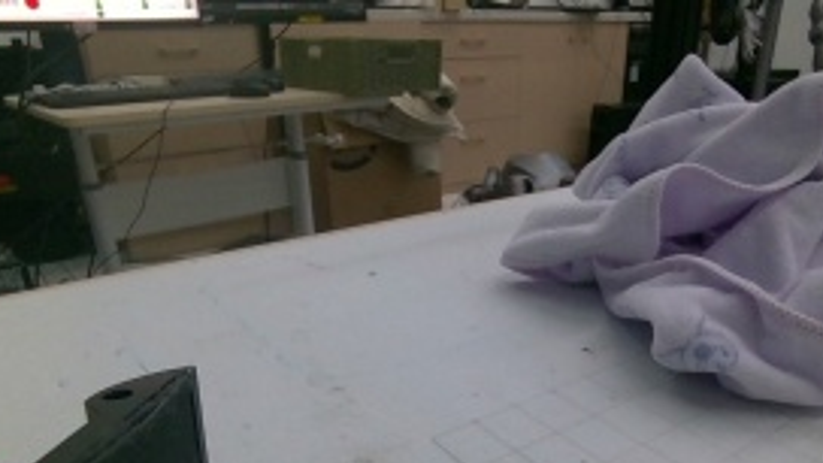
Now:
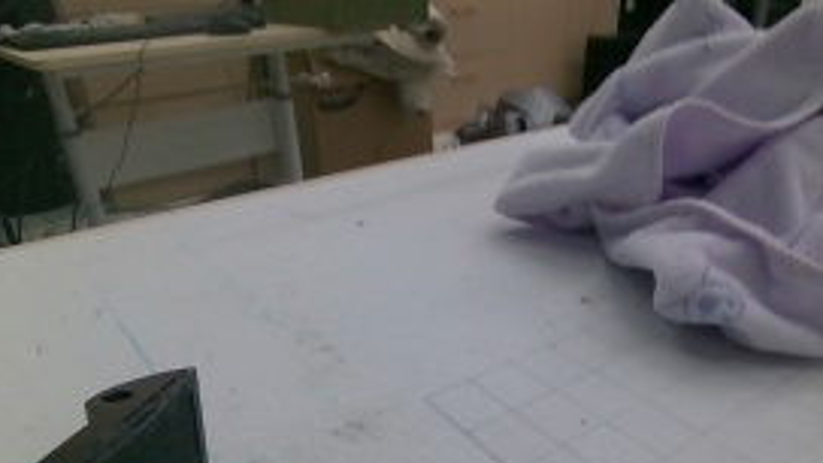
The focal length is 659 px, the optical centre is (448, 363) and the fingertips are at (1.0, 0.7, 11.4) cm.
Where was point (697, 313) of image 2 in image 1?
[693, 361]
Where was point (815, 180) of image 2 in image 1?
[806, 240]
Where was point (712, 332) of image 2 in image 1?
[708, 380]
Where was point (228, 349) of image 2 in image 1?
[242, 388]
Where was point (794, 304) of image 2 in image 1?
[785, 354]
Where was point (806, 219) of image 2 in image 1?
[797, 276]
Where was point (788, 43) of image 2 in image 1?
[777, 114]
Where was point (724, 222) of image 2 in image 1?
[718, 277]
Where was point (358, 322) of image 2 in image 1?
[368, 365]
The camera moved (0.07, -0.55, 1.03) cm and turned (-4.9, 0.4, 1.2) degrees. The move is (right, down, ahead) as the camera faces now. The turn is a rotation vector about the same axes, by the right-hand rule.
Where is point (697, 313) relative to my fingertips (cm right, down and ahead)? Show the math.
Match in image 1: (693, 361)
Lens distortion: small, but there's too little parallax to triangulate reliably
Depth ≈ 23.7 cm
Right of the camera = (x - centre x) · depth / focal length = (697 - 448) · 23.7 / 659 = 9.0 cm
Down from the camera = (y - centre y) · depth / focal length = (313 - 363) · 23.7 / 659 = -1.8 cm
Offset = (right, down, depth) - fingertips = (9.0, -1.8, 23.7) - (1.0, 0.7, 11.4) = (8.0, -2.5, 12.3) cm
Is that point where the fingertips would close? no
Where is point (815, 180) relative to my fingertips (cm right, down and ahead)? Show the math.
Match in image 1: (806, 240)
Lens distortion: small
Without the rotation = (806, 240) rotated by (4.9, -0.4, -1.2) degrees = (804, 174)
Shift in x = 804 - 815 = -11 px
Pixels from centre = 804 - 448 = 356 px
Depth = (focal length · move right - pixels from centre · move ahead) / shift = (659 · 0.07 - 356 · 1.03) / (-11) = (46.13 - 366.68) / (-11) = -320.55 / (-11) = 29.1 cm
Right of the camera ≈ 16.3 cm
Down from the camera ≈ -8.2 cm
Offset = (right, down, depth) - fingertips = (16.3, -8.2, 29.1) - (1.0, 0.7, 11.4) = (15.3, -8.9, 17.7) cm
Is that point where the fingertips would close? no
